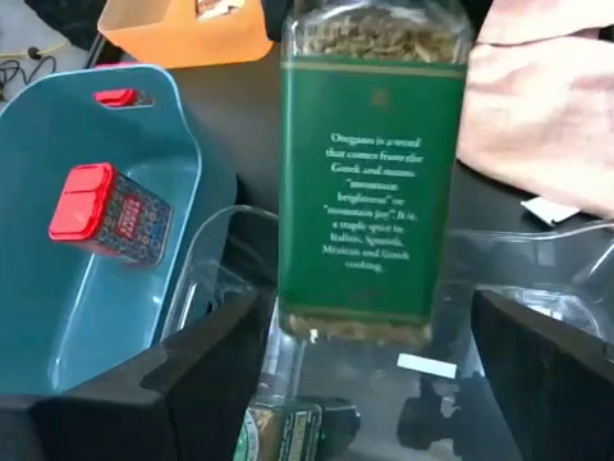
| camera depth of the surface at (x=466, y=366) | 270mm |
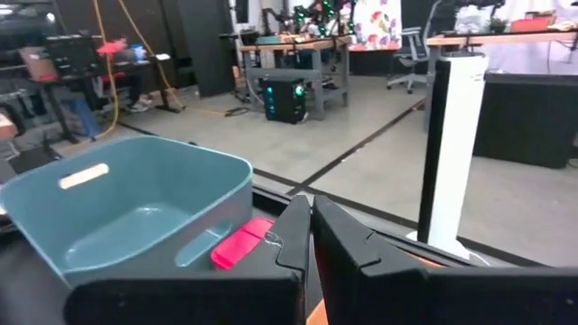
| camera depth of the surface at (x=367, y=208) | 1785mm |
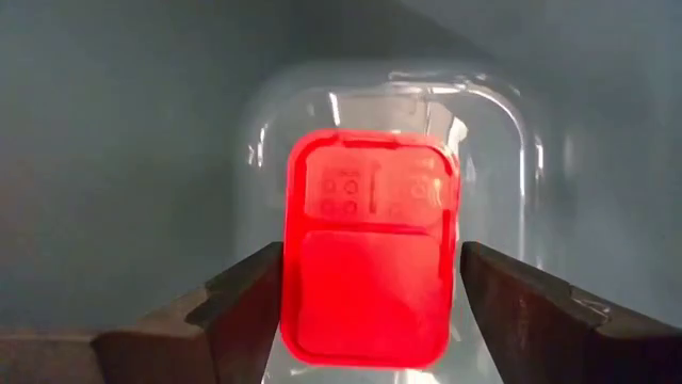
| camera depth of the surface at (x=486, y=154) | 172mm |
